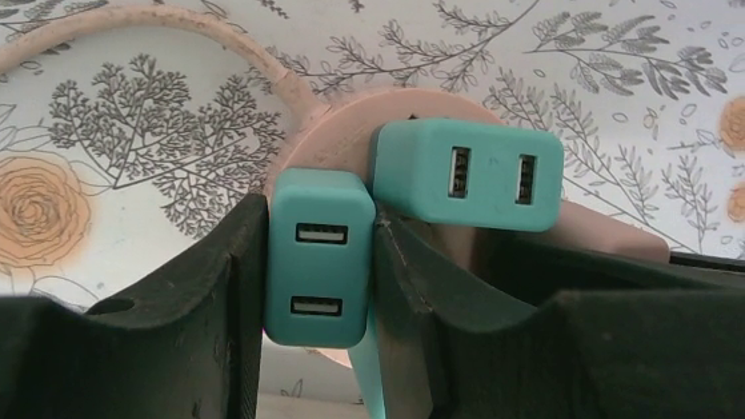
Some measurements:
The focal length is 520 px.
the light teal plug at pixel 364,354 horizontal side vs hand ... right
